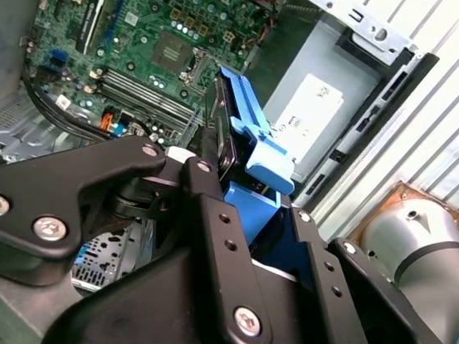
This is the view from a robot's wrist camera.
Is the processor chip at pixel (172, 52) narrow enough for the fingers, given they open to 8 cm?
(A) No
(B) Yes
B
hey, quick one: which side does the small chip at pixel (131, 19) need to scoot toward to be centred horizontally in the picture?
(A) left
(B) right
B
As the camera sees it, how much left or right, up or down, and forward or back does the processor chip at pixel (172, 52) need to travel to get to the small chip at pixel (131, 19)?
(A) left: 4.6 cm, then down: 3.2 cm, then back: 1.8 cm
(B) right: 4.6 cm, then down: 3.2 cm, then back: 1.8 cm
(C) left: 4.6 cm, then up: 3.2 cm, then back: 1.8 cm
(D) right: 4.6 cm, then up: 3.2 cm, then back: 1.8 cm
C
